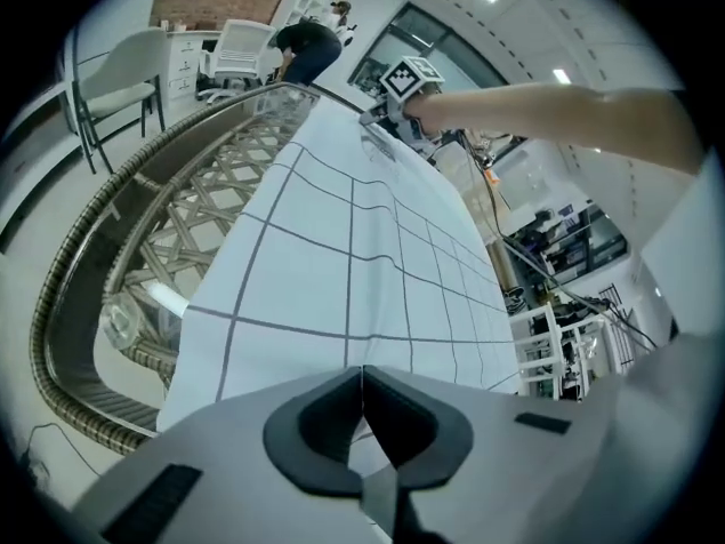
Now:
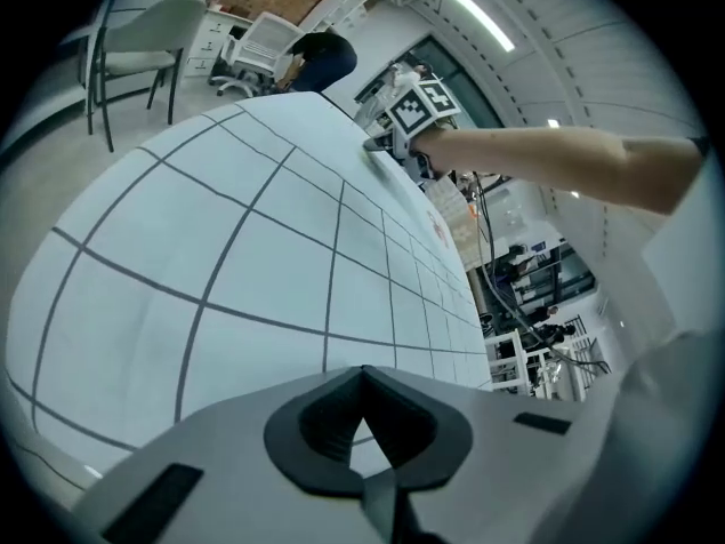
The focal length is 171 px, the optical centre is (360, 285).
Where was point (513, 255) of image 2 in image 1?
[540, 222]
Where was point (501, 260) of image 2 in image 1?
[528, 228]
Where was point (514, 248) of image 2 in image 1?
[540, 214]
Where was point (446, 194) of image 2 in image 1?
[459, 163]
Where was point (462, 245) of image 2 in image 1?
[483, 215]
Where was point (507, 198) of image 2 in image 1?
[526, 160]
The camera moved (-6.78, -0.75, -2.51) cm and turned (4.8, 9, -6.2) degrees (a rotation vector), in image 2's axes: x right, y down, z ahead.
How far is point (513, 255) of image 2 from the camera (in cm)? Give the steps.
In image 1: (540, 222)
Lens distortion: too large to triangulate
Depth by eye ≈ 348.9 cm
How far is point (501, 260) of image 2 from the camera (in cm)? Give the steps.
In image 1: (528, 228)
Lens distortion: too large to triangulate
Depth by eye ≈ 368.8 cm
